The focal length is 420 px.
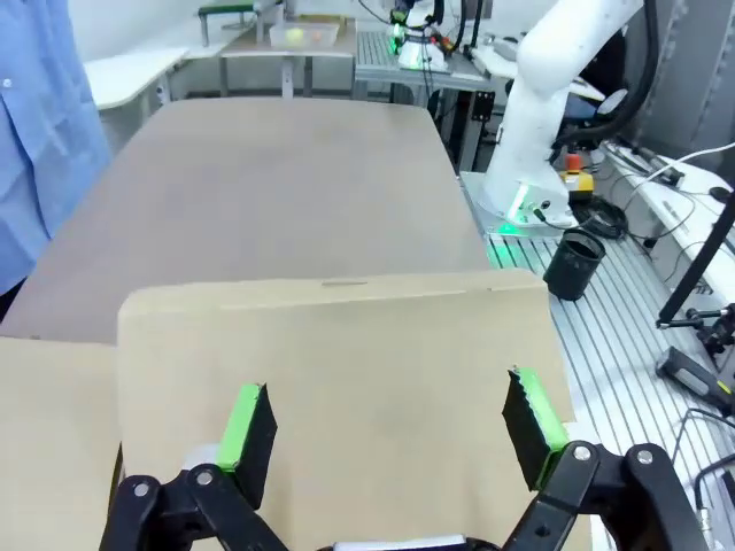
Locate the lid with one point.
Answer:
(345, 390)

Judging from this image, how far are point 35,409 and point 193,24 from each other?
7.378 ft

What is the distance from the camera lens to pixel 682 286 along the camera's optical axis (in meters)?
0.460

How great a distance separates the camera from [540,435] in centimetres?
10.0

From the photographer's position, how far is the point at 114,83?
3.143 ft

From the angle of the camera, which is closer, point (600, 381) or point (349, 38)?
point (600, 381)

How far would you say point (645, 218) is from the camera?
2.621ft

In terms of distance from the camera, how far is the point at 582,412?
0.508m

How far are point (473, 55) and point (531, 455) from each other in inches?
81.00

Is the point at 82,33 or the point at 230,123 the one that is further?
the point at 82,33

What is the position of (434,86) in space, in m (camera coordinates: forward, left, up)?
(1.620, -0.283, 0.825)

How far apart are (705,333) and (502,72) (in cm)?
140.1

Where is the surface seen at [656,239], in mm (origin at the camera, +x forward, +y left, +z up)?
(758, -632, 92)

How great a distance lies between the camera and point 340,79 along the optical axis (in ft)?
9.083

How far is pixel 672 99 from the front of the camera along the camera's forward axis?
7.510 feet

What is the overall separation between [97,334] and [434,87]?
5.359ft

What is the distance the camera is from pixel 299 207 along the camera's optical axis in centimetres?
54.8

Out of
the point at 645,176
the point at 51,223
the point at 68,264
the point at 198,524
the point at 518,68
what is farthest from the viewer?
the point at 645,176
